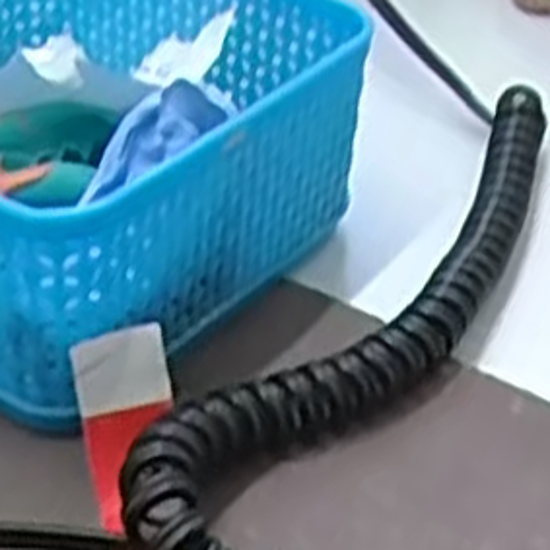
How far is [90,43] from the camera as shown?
0.420m

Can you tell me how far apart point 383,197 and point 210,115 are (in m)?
0.128

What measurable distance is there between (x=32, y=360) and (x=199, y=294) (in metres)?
0.048

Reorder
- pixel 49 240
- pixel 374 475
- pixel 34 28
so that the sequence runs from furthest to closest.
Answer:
pixel 34 28 > pixel 374 475 > pixel 49 240

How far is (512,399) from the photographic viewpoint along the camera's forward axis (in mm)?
333

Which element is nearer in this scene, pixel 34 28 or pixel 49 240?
pixel 49 240

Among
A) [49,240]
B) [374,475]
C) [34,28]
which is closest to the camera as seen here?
[49,240]

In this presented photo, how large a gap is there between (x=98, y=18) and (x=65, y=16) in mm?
13

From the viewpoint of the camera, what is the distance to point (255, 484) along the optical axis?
0.306 m

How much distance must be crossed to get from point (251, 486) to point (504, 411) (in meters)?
0.068

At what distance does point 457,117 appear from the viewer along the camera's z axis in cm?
43.2

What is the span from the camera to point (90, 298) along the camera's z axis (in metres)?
0.291

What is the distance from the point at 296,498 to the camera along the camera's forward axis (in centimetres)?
30.3

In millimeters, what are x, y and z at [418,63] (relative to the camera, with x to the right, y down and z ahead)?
(48, -70, 441)

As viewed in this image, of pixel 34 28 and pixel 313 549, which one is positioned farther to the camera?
pixel 34 28

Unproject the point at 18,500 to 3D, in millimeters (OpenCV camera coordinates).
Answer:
(-56, 50, 293)

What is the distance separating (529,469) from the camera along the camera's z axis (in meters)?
0.316

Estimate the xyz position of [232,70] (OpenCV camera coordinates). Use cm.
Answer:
(-1.3, -6.0, 38.8)

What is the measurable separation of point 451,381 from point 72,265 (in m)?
0.107

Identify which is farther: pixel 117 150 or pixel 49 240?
pixel 117 150

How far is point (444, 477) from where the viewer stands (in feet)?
1.024

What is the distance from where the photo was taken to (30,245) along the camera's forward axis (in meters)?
0.279

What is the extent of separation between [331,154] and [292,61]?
0.036 m
